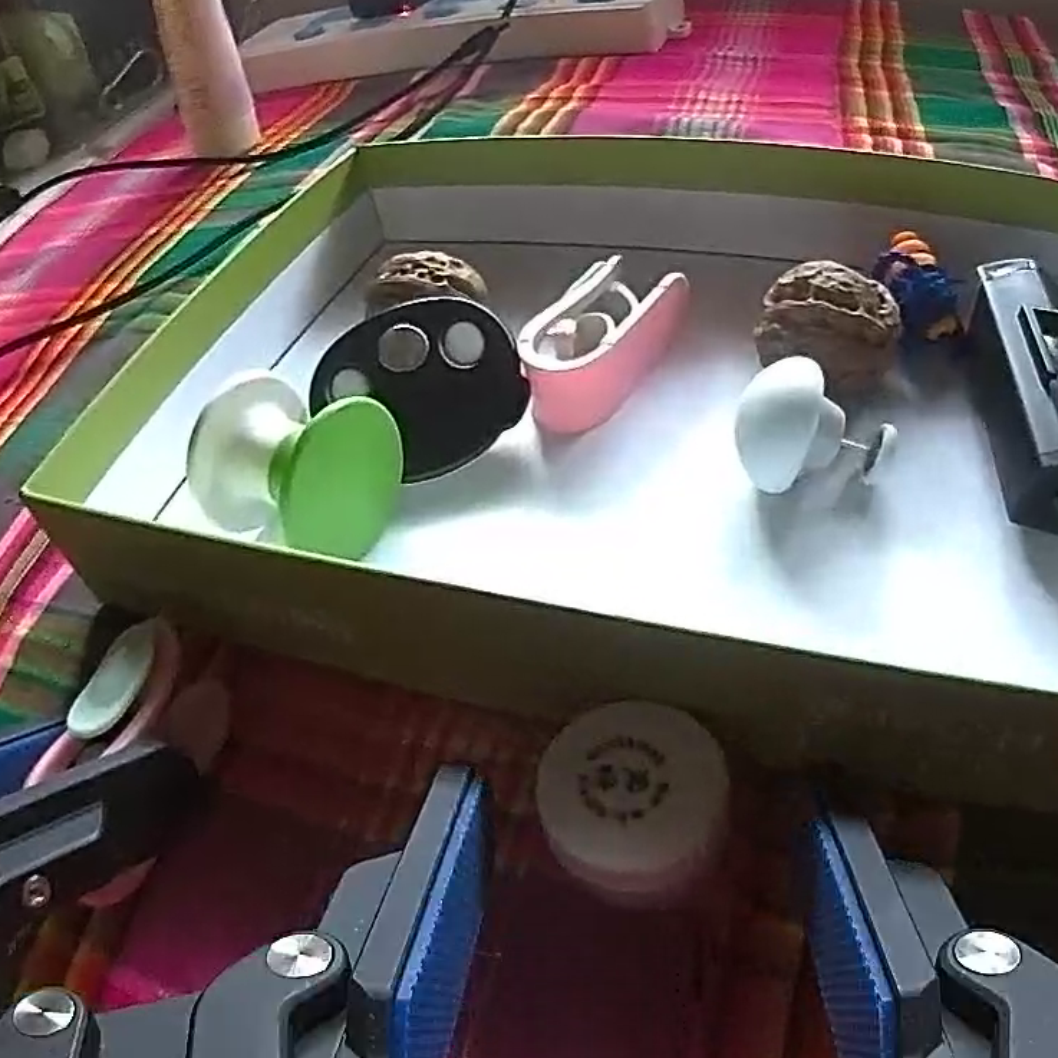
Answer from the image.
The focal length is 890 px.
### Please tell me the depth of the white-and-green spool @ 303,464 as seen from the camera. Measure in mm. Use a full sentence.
The depth of the white-and-green spool @ 303,464 is 146 millimeters.

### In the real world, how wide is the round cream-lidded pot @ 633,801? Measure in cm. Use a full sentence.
To grasp the round cream-lidded pot @ 633,801, the gripper must open about 2.6 centimeters.

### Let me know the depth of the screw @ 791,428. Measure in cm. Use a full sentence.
The screw @ 791,428 is at a depth of 15.5 centimeters.

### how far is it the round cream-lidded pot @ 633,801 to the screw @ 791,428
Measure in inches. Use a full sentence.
Taking depth into account, the round cream-lidded pot @ 633,801 and the screw @ 791,428 are 2.9 inches apart.

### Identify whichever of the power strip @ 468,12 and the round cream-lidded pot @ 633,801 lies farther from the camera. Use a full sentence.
In terms of distance to the camera, between the power strip @ 468,12 and the round cream-lidded pot @ 633,801 the larger belongs to the power strip.

